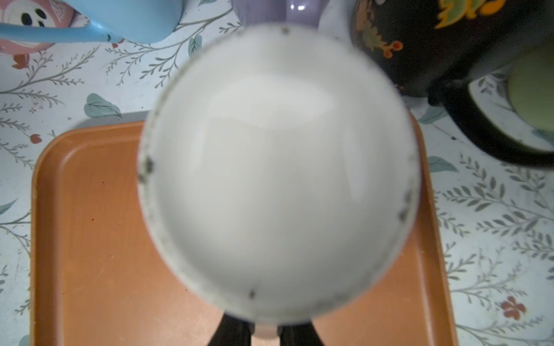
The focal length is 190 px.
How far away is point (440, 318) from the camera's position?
122mm

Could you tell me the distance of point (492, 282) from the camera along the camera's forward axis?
13.0 centimetres

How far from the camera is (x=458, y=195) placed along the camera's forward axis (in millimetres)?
136

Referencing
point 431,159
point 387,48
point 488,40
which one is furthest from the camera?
point 431,159

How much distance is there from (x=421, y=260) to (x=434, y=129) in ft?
0.284

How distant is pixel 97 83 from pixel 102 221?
0.337ft

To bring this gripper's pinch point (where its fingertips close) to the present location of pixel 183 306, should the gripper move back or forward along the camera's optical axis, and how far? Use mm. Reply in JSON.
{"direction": "forward", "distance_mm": 42}

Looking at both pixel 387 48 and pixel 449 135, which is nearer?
pixel 387 48

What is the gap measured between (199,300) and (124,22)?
18.4 cm

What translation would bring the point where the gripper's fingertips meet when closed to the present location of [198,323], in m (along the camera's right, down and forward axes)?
(-0.046, 0.050, 0.040)

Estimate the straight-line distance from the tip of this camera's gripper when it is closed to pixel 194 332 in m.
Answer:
0.084

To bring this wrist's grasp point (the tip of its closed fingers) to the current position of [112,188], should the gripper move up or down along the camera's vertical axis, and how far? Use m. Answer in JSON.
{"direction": "up", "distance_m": 0.037}

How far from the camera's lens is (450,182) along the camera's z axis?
0.448ft

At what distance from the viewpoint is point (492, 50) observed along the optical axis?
90 mm

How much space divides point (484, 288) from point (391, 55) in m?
0.157

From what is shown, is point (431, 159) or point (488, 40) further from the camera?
point (431, 159)

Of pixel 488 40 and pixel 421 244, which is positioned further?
pixel 421 244

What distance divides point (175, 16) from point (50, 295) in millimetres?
212

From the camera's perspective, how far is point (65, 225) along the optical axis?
0.475 feet

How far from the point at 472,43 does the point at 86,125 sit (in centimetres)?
24.7

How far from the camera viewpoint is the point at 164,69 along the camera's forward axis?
0.154 m

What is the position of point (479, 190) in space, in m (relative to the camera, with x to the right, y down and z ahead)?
(0.148, 0.015, 0.135)

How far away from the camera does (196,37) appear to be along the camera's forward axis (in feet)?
0.507

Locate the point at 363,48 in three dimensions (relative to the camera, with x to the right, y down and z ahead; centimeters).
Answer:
(6.7, -7.8, 13.5)

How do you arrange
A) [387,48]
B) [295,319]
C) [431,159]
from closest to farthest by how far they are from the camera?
1. [295,319]
2. [387,48]
3. [431,159]

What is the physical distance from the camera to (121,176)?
145 millimetres

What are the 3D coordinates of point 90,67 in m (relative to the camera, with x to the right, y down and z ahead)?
(-0.144, -0.077, 0.158)
